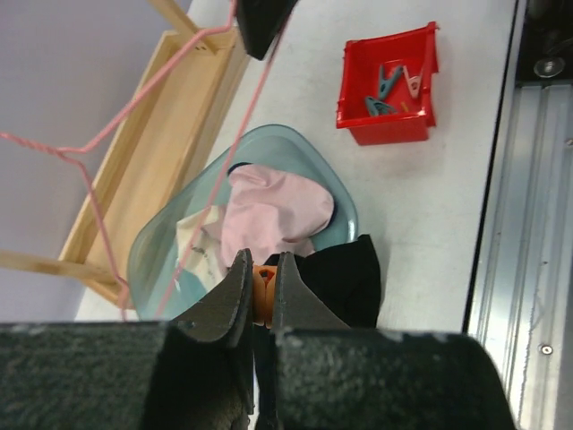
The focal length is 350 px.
Looking at this photo, what's the depth of the black underwear at x=345, y=279? Roughly is fine.
=> 41 cm
Looking at this photo, what's the depth of the teal basin at x=286, y=148? Roughly is fine.
=> 53 cm
Looking at this photo, what's the depth of the pale pink underwear at x=273, y=202? Roughly is fine.
=> 52 cm
Looking at this photo, what's the depth of the orange clothespin at x=261, y=288? Roughly is fine.
=> 10 cm
Looking at this photo, what's the depth of point x=232, y=408? Roughly is fine.
=> 6 cm
Looking at this photo, what's the depth of point x=209, y=173? Roughly is fine.
=> 55 cm
Work out how far point x=471, y=321 is from the camera's viewpoint. Roughly is fine.
=> 41 cm
Need to know if point x=571, y=173 is further from the camera than point x=503, y=54. Return a boolean.
=> false
